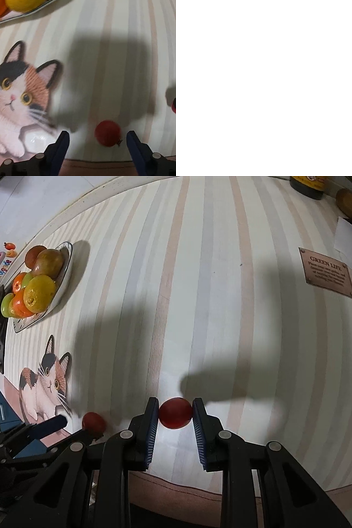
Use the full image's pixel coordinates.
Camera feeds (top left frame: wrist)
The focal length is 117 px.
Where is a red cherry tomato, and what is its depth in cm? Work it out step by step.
Position in the image: (108, 132)
Edge pixels: (106, 120), (109, 147)
Apparent size = √((109 − 106)² + (147 − 120)²) = 27 px
Actual size ≈ 3.2 cm
Distance = focal length × actual size ÷ apparent size = 117 × 3.2 ÷ 27 = 13.9 cm
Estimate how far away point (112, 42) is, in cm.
14.9
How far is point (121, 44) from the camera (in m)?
0.151
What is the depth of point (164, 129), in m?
0.171
